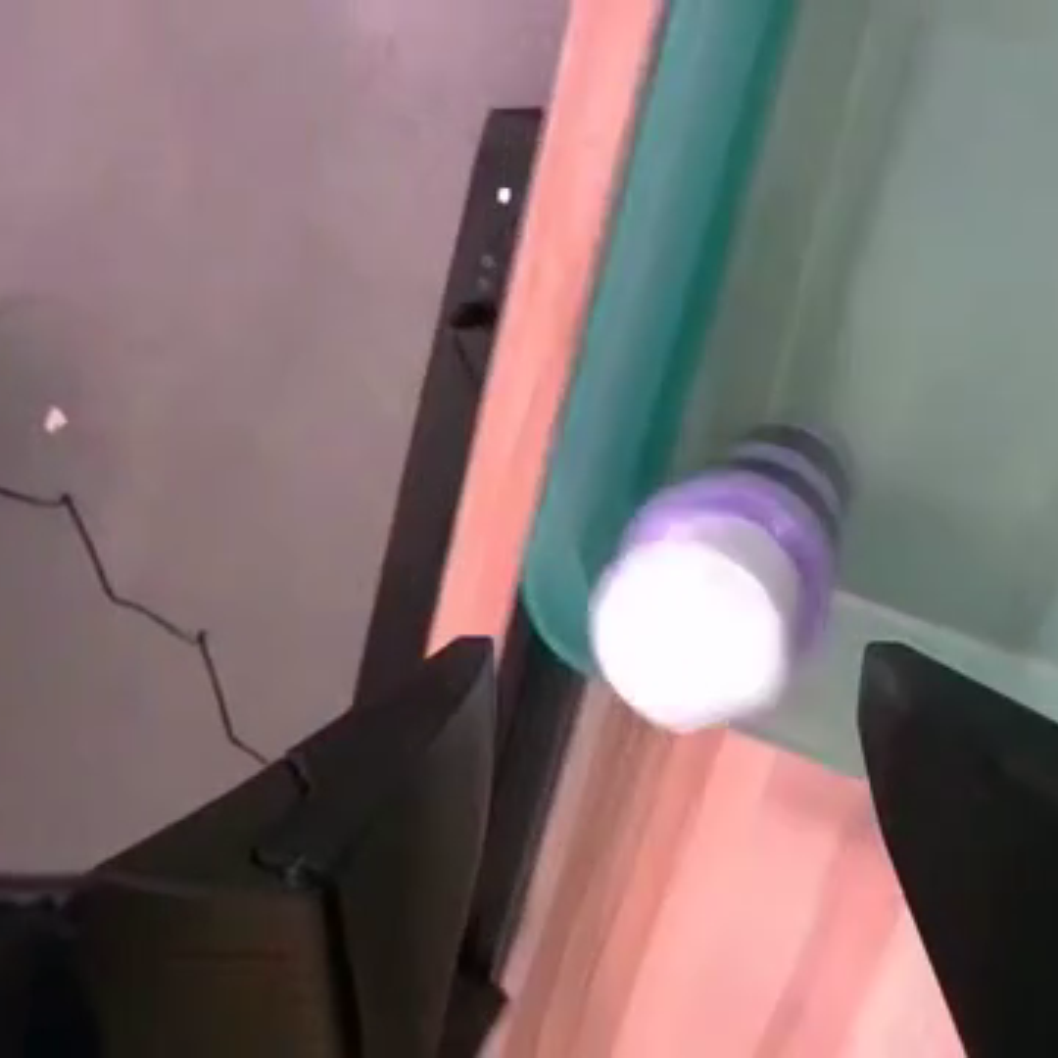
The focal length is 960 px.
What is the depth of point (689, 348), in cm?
21.3
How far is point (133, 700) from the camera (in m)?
1.449
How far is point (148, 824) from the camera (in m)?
1.508
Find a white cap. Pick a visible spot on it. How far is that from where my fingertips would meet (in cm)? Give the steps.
Where the fingertips would meet: pixel (682, 703), depth ~ 11.0 cm
White cap: pixel (695, 592), depth ~ 12.6 cm
Ahead = object depth - fingertip depth = 12.6 - 11.0 = 1.6 cm
Right of the fingertips ~ 0.3 cm
Down from the fingertips ~ -1.2 cm
Distance = sqrt(ahead**2 + right**2 + down**2) = sqrt(1.6**2 + 0.3**2 + (-1.2)**2) = 2.0 cm
